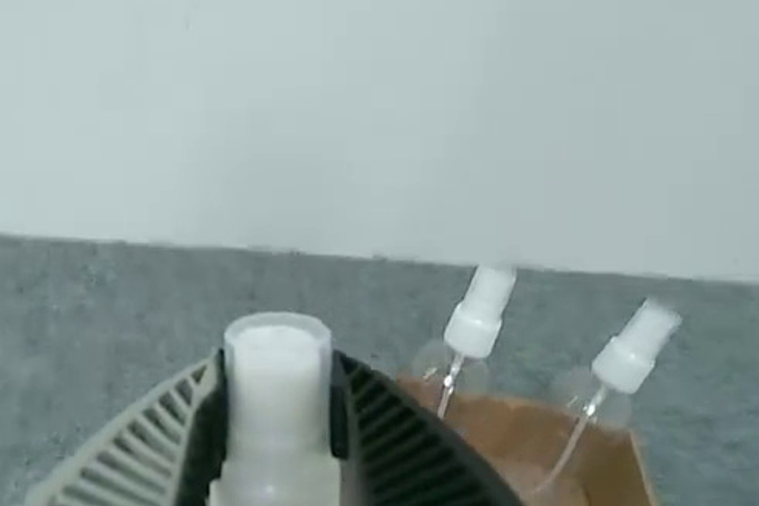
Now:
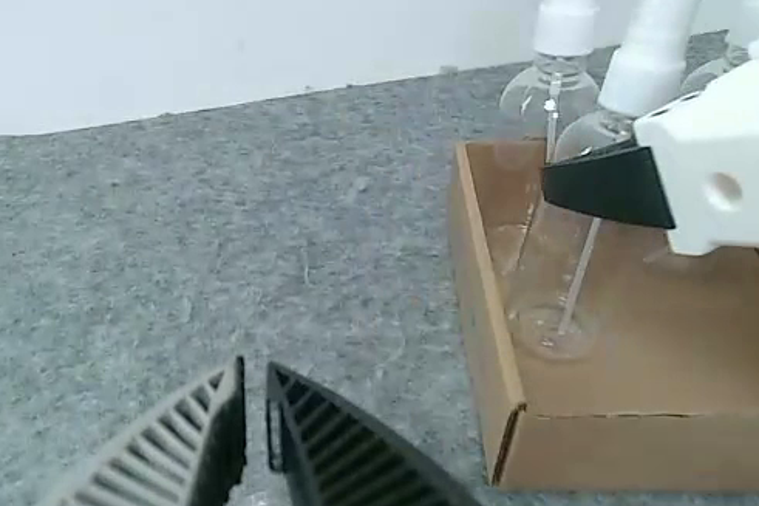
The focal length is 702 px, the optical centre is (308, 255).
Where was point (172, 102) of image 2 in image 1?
[129, 221]
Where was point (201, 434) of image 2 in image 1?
on the gripper
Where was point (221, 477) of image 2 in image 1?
on the gripper
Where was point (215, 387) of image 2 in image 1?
on the gripper
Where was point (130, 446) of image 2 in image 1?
on the gripper
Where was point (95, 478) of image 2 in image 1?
on the gripper
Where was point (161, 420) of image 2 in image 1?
on the gripper
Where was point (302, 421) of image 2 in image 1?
on the gripper
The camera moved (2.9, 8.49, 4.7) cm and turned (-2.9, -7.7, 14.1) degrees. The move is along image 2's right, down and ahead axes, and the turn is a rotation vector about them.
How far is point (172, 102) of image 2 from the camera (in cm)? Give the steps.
Same point in image 1: (129, 221)
Lens distortion: small
With the camera's turn undone = (129, 221) rotated by (2.9, 7.7, -14.1) degrees = (218, 219)
Parallax in y = 219 - 102 = 117 px
Pixels from centre = 219 - 255 = -36 px
Depth = (focal length × move down - pixels from centre × move ahead) / parallax = (702 × 8.49 - (-36) × 4.7) / 117 = (5959.98 - (-169.2)) / 117 = 6129.18 / 117 = 52.4 cm
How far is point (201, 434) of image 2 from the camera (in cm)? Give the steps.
Same point in image 1: it moves with the camera, so can't triangulate
Estimated depth ≈ 10.4 cm
